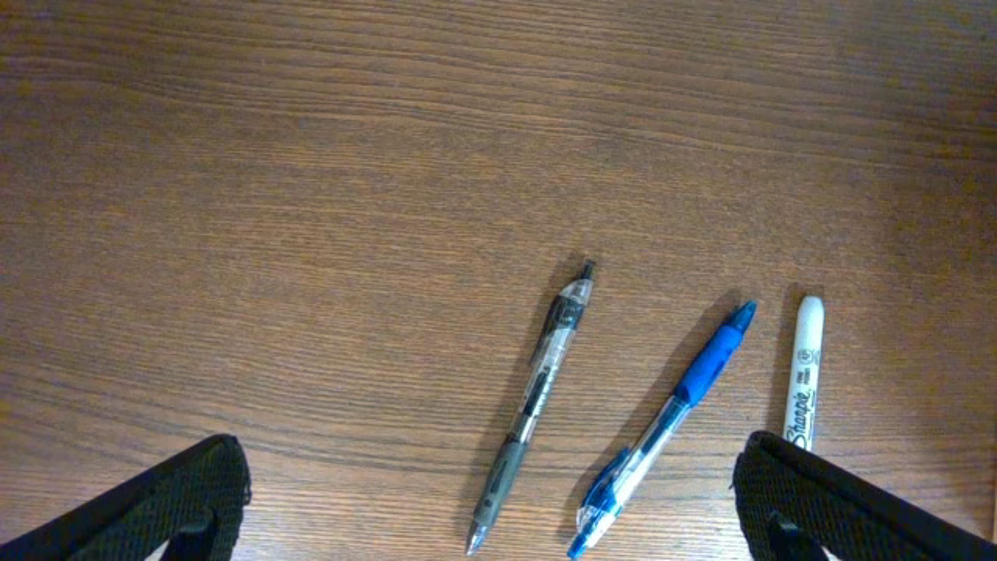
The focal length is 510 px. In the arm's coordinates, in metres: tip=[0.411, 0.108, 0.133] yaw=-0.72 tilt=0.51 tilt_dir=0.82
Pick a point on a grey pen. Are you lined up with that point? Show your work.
Grey pen: pixel (569, 304)
Going straight down, the gripper lands at: (491, 370)
Gap right in the image: about 0.035 m
Gap up in the image: about 0.031 m
Image right, in the arm's axes = (cos(yaw), sin(yaw)) = (cos(-0.72), sin(-0.72)) = (0.752, -0.659)
Image up, in the arm's axes = (-sin(yaw), cos(yaw)) = (0.659, 0.752)
Move = gap right * image right + gap up * image up = 0.035 * (0.752, -0.659) + 0.031 * (0.659, 0.752) = (0.047, 0.000) m
Target = tip + move = (0.411, 0.108) + (0.047, 0.000) = (0.458, 0.108) m
Length of the move = sqrt(0.047^2 + 0.000^2) = 0.047 m
Lined up (within 0.02 m)? 0.047 >= 0.02, so no
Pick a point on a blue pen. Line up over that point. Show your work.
Blue pen: pixel (620, 476)
Going straight down, the gripper lands at: (491, 370)
Gap right in the image: about 0.060 m
Gap up in the image: about -0.047 m
Image right, in the arm's axes = (cos(yaw), sin(yaw)) = (cos(-0.72), sin(-0.72)) = (0.752, -0.659)
Image up, in the arm's axes = (-sin(yaw), cos(yaw)) = (0.659, 0.752)
Move = gap right * image right + gap up * image up = 0.060 * (0.752, -0.659) + (-0.047) * (0.659, 0.752) = (0.014, -0.075) m
Target = tip + move = (0.411, 0.108) + (0.014, -0.075) = (0.425, 0.033) m
Length of the move = sqrt(0.014^2 + (-0.075)^2) = 0.076 m
Lined up before the move (within 0.02 m)? 0.076 >= 0.02, so no
